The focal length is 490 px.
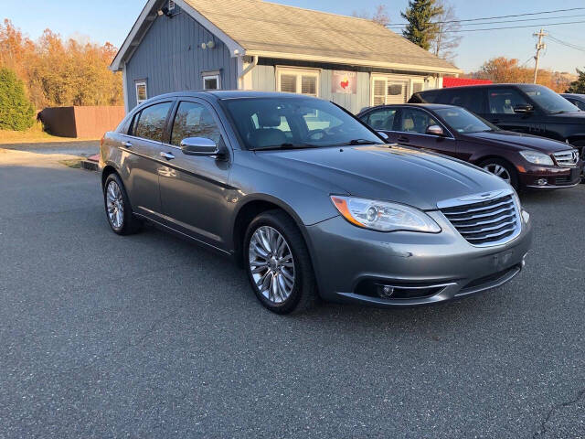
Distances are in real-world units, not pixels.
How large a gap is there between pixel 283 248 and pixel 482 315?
5.01ft

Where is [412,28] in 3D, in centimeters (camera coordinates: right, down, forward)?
(1058, -1678, 4338)

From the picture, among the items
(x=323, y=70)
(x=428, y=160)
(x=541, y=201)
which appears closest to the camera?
(x=428, y=160)

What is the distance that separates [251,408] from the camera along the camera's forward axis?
254 centimetres

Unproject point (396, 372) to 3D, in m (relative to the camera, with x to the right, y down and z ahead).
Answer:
(0.60, 0.89, 2.87)

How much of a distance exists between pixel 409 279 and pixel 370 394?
2.35 feet

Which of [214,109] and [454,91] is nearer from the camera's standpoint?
[214,109]

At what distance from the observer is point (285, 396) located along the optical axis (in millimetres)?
2639

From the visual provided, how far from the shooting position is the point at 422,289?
9.94 feet

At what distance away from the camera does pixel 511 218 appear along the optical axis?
137 inches

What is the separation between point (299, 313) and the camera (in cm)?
355

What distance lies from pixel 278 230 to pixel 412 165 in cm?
113

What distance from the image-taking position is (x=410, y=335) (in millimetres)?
3322

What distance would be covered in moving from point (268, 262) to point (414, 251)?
116cm

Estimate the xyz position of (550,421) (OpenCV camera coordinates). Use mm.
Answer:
(1259, 983, 2402)

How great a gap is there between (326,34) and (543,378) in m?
16.1

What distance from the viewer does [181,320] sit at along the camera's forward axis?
140 inches

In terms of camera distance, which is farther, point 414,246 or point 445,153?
point 445,153

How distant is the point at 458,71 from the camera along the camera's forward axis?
61.2ft

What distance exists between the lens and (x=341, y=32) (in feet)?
59.4

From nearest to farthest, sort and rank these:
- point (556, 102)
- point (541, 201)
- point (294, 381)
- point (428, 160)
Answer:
1. point (294, 381)
2. point (428, 160)
3. point (541, 201)
4. point (556, 102)

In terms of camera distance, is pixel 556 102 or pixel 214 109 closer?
pixel 214 109

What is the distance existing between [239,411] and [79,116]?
27.2 meters
